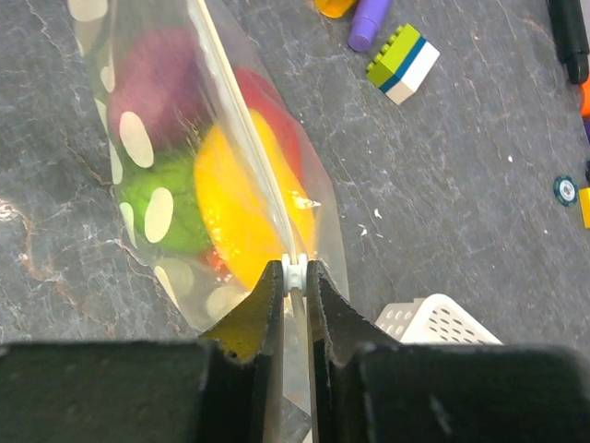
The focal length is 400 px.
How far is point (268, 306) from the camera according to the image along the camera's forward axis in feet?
0.318

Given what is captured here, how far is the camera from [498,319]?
1.409ft

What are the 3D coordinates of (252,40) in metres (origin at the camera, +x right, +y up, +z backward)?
(-0.042, 0.177, -0.390)

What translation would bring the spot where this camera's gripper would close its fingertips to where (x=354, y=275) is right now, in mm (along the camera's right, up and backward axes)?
(57, -35, -233)

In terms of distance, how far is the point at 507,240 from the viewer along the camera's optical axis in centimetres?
45.1

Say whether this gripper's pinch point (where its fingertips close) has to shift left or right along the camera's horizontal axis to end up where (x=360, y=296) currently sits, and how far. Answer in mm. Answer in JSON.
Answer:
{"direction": "right", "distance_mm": 63}

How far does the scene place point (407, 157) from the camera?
42.6 cm

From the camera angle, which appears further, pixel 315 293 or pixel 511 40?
pixel 511 40

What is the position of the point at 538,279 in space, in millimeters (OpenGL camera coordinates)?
(285, -67, -457)

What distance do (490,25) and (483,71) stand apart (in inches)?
2.80

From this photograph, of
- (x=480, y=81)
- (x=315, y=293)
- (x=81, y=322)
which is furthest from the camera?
(x=480, y=81)

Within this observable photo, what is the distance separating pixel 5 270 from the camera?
0.962ft

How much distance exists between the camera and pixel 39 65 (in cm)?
32.4

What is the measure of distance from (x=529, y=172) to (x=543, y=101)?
106 mm

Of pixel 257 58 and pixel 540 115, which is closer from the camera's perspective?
pixel 257 58

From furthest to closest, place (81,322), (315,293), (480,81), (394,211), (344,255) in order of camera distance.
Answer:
(480,81), (394,211), (344,255), (81,322), (315,293)

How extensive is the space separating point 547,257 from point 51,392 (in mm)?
542

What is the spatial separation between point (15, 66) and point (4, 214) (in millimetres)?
119

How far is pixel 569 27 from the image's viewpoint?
0.515 meters

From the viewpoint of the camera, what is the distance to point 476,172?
1.489 feet

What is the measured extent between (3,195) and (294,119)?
0.250m

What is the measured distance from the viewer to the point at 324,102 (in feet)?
1.325

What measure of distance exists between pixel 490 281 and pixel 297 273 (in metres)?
0.375

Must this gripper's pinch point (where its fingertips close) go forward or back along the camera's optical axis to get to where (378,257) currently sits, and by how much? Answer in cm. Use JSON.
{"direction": "forward", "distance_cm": 24.5}

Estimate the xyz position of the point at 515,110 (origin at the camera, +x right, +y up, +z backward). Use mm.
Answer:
(276, 139, -491)

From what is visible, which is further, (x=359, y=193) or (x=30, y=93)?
(x=359, y=193)

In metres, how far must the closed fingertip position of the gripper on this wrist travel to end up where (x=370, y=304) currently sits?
0.252
